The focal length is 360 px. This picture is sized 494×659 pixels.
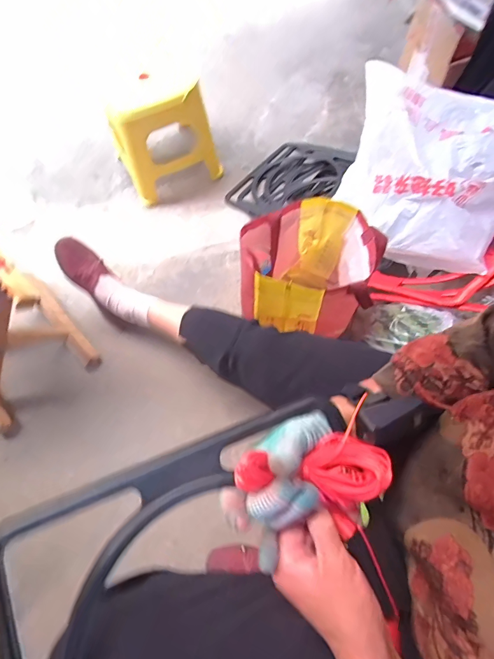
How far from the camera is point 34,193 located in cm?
114.9

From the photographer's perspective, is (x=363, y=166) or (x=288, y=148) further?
(x=288, y=148)

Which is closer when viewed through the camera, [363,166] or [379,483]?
[379,483]

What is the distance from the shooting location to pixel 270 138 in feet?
4.182

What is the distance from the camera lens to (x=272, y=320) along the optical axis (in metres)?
0.742

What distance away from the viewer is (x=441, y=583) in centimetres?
26.7

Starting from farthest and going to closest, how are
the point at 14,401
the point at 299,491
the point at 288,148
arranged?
the point at 288,148, the point at 14,401, the point at 299,491

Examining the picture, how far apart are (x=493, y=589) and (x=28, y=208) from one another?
1367 mm

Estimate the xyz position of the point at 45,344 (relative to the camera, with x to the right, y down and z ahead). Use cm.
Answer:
(-47.1, 3.5, 84.7)

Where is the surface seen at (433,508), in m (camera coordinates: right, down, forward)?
(0.159, 0.153, 0.309)

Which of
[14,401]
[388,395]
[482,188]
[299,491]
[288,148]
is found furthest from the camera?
[288,148]

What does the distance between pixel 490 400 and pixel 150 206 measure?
1046 millimetres

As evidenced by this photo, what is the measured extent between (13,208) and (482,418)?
1346 millimetres

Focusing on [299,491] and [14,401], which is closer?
[299,491]

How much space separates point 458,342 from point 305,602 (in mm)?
284

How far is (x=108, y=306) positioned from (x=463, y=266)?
740 mm

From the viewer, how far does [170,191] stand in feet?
3.879

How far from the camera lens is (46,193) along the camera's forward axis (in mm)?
1145

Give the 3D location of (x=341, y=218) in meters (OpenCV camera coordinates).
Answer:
(0.187, -0.218, 0.715)

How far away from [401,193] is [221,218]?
1.720 ft

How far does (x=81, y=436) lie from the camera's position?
2.661 feet

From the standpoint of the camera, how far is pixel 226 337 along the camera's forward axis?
0.714 m

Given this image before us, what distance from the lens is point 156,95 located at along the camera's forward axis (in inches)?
64.51
